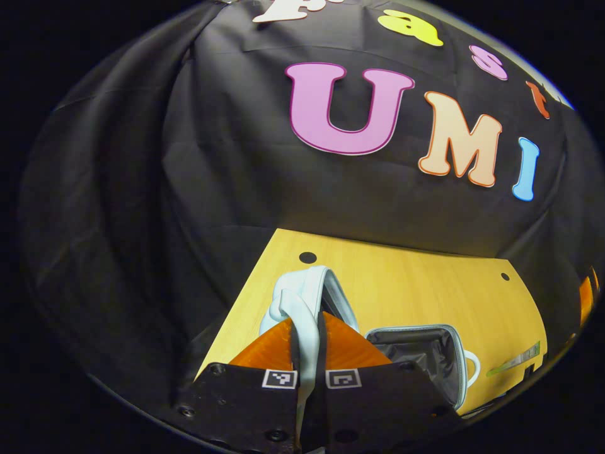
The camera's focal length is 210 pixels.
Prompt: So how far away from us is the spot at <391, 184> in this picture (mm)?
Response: 532 mm.

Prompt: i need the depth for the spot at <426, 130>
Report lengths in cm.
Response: 41.4 cm.

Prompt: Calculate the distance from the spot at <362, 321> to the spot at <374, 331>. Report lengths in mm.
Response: 95 mm.

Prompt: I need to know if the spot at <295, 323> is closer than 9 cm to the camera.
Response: No.

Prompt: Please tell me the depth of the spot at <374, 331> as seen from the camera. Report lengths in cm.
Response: 31.7 cm.

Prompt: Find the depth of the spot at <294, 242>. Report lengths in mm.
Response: 665 mm.

